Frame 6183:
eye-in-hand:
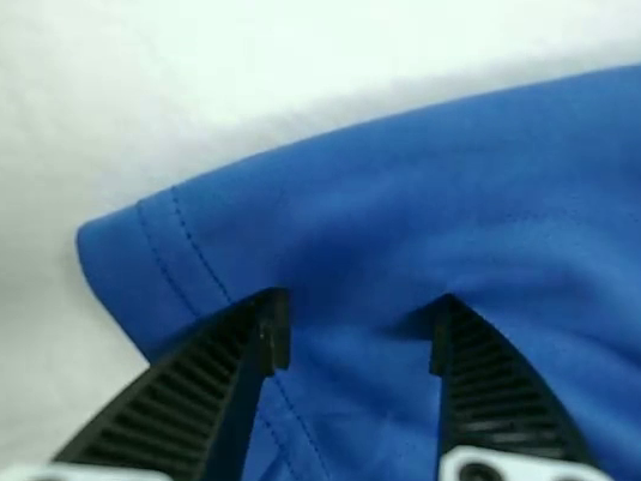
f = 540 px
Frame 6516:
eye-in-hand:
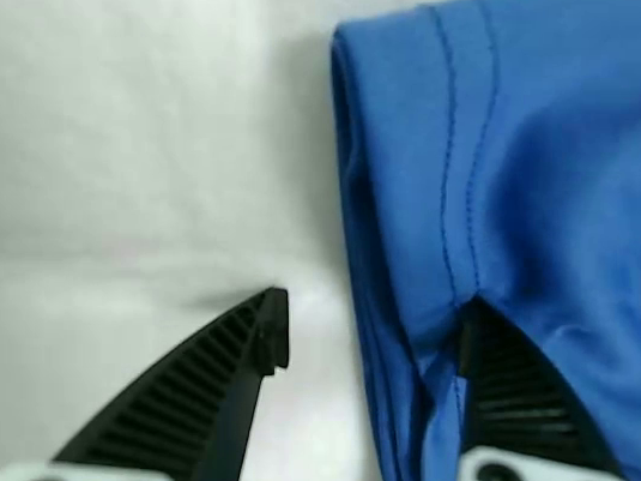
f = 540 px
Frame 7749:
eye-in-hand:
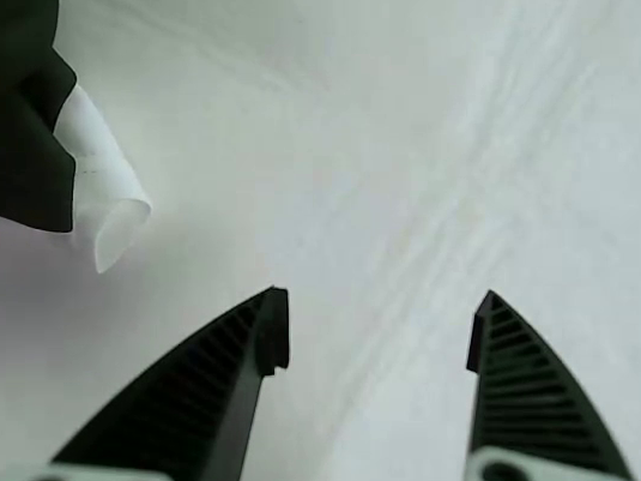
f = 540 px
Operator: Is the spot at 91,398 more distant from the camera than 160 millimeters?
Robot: yes
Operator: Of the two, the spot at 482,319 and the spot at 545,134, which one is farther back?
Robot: spot at 545,134
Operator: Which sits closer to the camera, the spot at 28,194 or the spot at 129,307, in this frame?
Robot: spot at 28,194
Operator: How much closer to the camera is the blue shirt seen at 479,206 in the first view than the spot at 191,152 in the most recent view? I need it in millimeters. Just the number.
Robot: 81
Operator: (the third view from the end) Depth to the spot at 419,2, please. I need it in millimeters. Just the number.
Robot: 111
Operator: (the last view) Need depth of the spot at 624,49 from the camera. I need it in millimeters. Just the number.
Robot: 193
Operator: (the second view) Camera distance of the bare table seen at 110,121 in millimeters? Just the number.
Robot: 108
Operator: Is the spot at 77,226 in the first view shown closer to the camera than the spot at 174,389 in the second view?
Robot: no
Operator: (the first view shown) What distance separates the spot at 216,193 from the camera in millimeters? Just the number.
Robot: 115
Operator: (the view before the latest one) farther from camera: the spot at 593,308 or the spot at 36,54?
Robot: spot at 593,308
